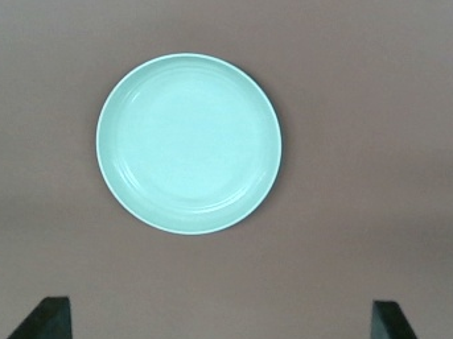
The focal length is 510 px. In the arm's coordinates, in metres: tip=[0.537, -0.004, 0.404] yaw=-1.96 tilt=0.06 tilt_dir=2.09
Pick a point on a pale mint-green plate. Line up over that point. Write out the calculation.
Pale mint-green plate: at (190, 143)
Where the gripper would land: (258, 123)
Gap right in the image ≈ -0.076 m
Gap up in the image ≈ -0.024 m
Image right, in the arm's axes = (cos(yaw), sin(yaw)) = (cos(-1.96), sin(-1.96)) = (-0.379, -0.925)
Image up, in the arm's axes = (-sin(yaw), cos(yaw)) = (0.925, -0.379)
Move = gap right * image right + gap up * image up = -0.076 * (-0.379, -0.925) + (-0.024) * (0.925, -0.379) = (0.007, 0.079) m
Goal = tip + move = (0.537, -0.004) + (0.007, 0.079) = (0.544, 0.075) m
Length of the move = sqrt(0.007^2 + 0.079^2) = 0.079 m
Already lined up (within 0.02 m)? 0.079 >= 0.02, so no
